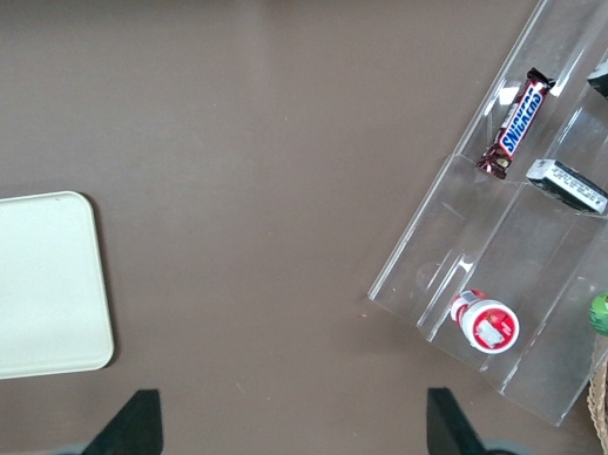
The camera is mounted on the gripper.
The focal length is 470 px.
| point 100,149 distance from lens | 642 mm. |
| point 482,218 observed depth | 602 mm. |
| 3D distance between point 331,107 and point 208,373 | 401 mm. |
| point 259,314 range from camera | 640 mm. |
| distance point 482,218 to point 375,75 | 235 mm. |
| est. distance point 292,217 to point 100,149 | 274 mm. |
